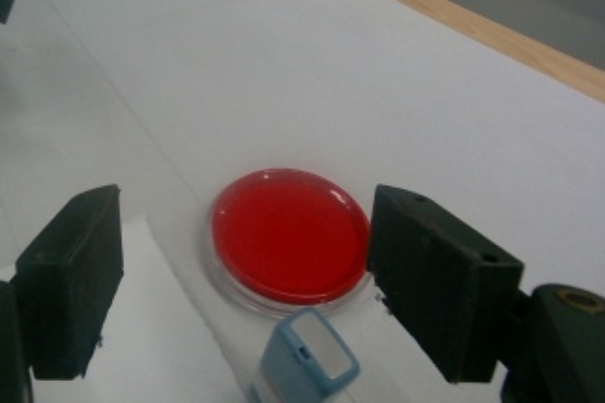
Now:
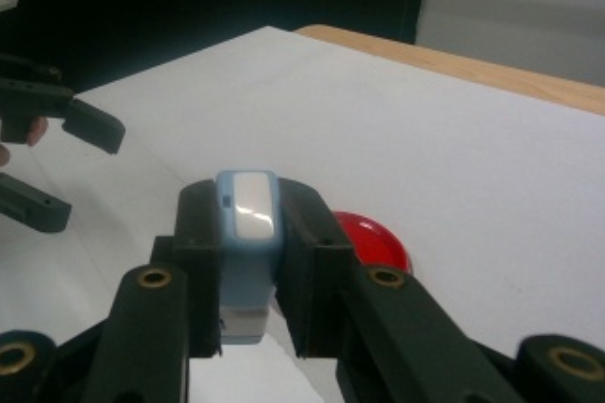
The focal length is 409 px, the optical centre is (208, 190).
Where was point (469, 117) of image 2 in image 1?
[463, 79]
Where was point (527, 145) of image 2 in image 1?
[518, 123]
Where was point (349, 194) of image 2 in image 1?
[317, 149]
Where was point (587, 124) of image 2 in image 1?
[583, 109]
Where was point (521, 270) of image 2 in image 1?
hidden
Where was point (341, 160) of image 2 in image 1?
[315, 106]
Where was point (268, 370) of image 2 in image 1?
[189, 357]
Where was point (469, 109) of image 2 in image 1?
[464, 70]
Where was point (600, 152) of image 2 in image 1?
[591, 144]
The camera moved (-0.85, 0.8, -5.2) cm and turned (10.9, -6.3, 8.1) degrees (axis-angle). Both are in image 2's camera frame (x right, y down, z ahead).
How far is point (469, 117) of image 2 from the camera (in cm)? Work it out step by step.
Same point in image 1: (463, 79)
Lens distortion: small
Corrected for the turn = (463, 79) rotated by (-10.9, 6.3, -8.1) degrees = (503, 115)
Disparity in x = 503 - 469 = 34 px
Pixels from centre = 503 - 208 = 295 px
Depth = (focal length * move right - pixels from centre * move ahead) / disparity = (409 * (-0.85) - 295 * (-5.2)) / 34 = (-347.65 - (-1534)) / 34 = 1186.35 / 34 = 34.9 cm
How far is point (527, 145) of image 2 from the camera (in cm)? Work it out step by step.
Same point in image 1: (518, 123)
Lens distortion: small
Corrected for the turn = (518, 123) rotated by (-10.9, 6.3, -8.1) degrees = (578, 149)
Disparity in x = 578 - 527 = 51 px
Pixels from centre = 578 - 208 = 370 px
Depth = (focal length * move right - pixels from centre * move ahead) / disparity = (409 * (-0.85) - 370 * (-5.2)) / 51 = (-347.65 - (-1924)) / 51 = 1576.35 / 51 = 30.9 cm
